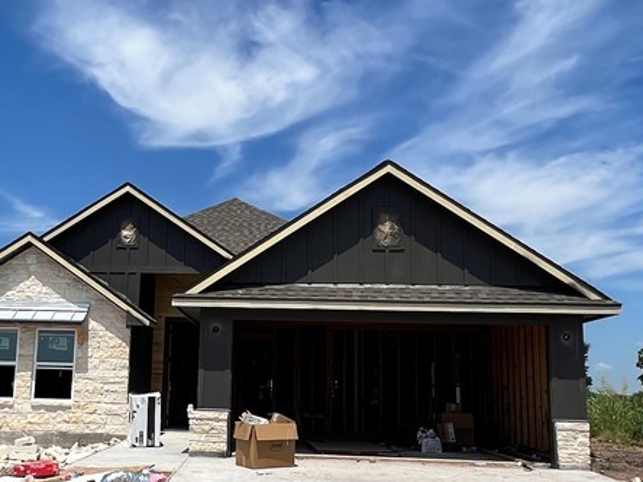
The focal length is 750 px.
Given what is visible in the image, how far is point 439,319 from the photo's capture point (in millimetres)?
15147

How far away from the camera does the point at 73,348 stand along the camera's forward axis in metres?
16.7

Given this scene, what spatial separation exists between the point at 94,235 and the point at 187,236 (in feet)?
8.80

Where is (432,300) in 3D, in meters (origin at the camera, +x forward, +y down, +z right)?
(14.25, 1.13, 2.00)

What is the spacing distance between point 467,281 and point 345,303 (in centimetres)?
269

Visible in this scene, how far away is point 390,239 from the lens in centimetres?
1537

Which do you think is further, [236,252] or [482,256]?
[236,252]

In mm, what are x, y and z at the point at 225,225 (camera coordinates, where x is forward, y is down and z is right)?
(24054, -491, -3185)

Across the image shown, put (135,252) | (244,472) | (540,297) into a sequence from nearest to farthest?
(244,472) < (540,297) < (135,252)

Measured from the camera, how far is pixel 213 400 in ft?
44.8

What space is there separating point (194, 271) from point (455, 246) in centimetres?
783

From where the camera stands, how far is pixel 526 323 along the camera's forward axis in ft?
47.7

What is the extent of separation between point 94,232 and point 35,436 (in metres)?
6.48

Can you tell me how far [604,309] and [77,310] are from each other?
36.1ft

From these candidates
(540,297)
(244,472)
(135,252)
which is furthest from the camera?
(135,252)

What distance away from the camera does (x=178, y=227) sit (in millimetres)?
20531

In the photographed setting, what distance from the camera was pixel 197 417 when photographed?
13.5 metres

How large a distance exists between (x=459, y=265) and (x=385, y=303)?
204cm

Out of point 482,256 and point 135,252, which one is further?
point 135,252

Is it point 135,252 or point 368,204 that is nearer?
point 368,204

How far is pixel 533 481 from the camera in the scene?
12.1 metres

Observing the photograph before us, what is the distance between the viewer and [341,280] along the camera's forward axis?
49.4 feet

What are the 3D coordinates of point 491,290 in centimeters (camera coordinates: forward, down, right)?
(1501, 98, 322)
